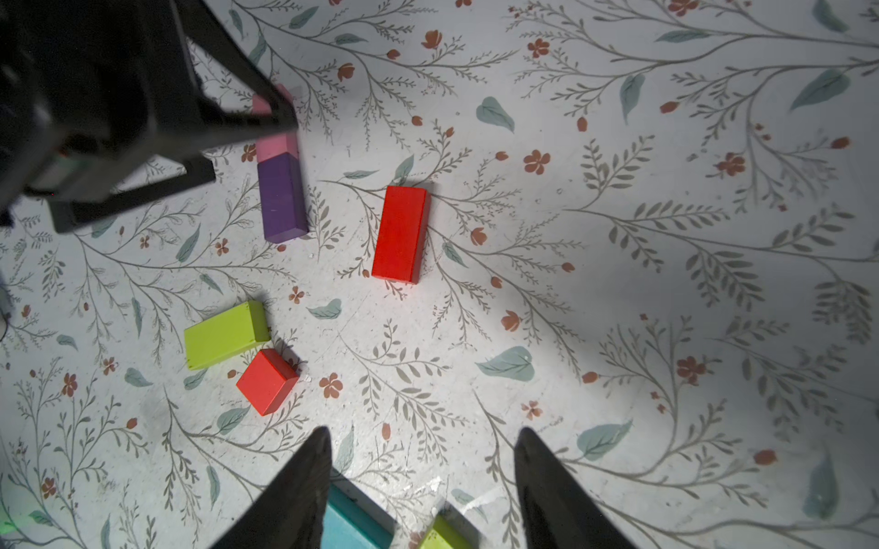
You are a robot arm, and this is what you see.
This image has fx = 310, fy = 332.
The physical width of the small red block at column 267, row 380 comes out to 0.03 metres.
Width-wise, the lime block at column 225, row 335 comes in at 0.03 metres.
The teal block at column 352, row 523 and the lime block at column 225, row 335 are 0.15 metres apart.
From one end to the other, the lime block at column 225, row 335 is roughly 0.06 metres.
